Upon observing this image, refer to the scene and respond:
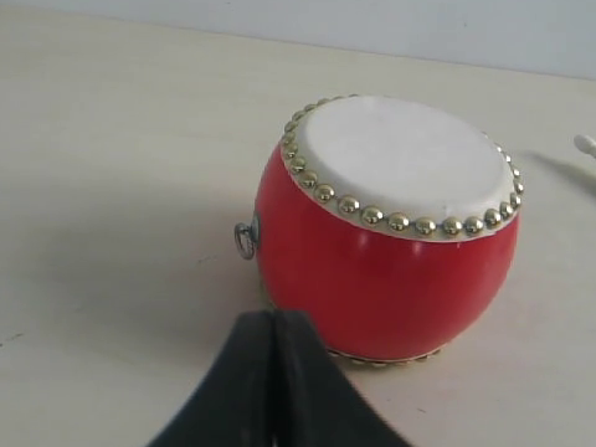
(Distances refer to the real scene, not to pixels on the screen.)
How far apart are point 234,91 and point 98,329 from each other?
0.29 metres

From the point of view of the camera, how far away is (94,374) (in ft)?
0.99

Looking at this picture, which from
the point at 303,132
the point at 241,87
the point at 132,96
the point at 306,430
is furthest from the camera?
the point at 241,87

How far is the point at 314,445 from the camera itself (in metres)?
0.07

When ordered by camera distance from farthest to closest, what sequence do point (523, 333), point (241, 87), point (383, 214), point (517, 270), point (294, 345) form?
point (241, 87)
point (517, 270)
point (523, 333)
point (383, 214)
point (294, 345)

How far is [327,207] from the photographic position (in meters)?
0.28

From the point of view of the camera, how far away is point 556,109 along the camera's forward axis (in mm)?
624

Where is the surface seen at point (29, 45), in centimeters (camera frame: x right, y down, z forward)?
(-25.2, -16.7, 55.7)

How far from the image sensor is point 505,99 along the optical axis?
0.62 m

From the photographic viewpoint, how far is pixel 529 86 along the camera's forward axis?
0.66m

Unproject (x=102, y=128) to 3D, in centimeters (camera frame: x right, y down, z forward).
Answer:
(-15.3, -7.4, 46.9)

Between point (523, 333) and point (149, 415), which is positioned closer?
point (149, 415)

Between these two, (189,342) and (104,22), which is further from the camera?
(104,22)

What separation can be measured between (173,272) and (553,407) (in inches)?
8.64

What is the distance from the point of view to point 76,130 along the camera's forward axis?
1.513ft

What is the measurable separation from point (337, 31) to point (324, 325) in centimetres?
43.0

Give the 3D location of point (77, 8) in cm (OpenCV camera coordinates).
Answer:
(-23.2, -22.6, 62.5)

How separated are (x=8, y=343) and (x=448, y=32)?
53.8 cm

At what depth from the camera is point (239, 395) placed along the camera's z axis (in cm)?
8.5

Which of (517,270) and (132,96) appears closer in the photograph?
(517,270)

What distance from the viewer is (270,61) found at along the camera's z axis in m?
0.61

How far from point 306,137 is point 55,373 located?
16.9 centimetres

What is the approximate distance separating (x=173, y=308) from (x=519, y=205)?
18.9cm
